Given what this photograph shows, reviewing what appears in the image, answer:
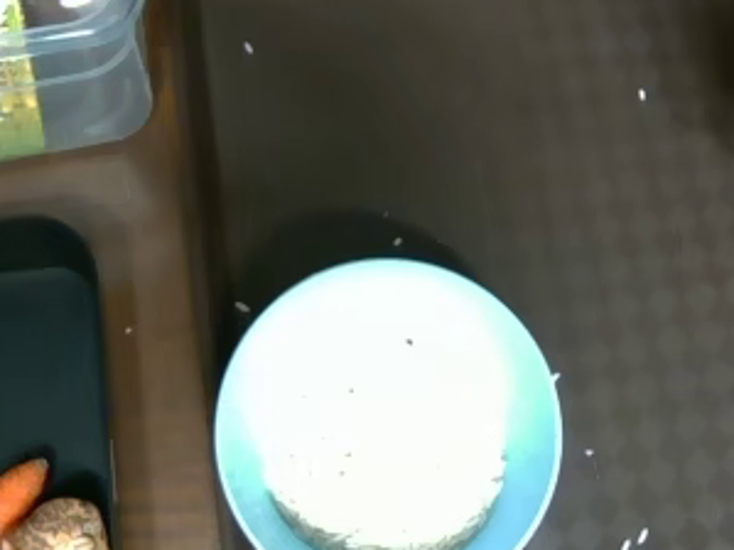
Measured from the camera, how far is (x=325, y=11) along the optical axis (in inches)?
14.22

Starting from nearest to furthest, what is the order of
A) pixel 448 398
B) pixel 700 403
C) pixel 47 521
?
pixel 47 521, pixel 448 398, pixel 700 403

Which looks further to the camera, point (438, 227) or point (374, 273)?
point (438, 227)

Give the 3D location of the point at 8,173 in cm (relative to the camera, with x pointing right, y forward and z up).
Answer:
(-15.0, 33.3, 4.3)

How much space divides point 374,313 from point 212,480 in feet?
0.299

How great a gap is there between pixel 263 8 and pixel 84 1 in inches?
3.07

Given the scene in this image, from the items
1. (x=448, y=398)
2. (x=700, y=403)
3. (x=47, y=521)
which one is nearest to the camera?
(x=47, y=521)

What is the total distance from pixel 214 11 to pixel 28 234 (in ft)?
0.417

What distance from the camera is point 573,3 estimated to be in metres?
0.373

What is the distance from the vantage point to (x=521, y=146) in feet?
1.158

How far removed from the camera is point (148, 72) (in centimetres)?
34.6

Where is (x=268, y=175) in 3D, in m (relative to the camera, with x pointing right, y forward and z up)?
(-0.042, 0.339, 0.042)

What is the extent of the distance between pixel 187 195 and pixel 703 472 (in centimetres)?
24.1

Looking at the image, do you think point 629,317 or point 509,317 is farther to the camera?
point 629,317

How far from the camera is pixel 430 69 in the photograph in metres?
0.358

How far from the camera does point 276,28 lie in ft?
1.170

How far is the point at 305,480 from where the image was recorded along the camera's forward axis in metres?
0.301

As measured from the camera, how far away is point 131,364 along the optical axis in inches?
12.50

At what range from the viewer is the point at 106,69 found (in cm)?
28.0

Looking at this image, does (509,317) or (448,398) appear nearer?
(509,317)

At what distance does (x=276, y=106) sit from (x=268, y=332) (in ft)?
0.377

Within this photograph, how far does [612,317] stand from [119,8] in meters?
0.225

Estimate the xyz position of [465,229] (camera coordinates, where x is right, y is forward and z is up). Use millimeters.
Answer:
(42, 341, 19)
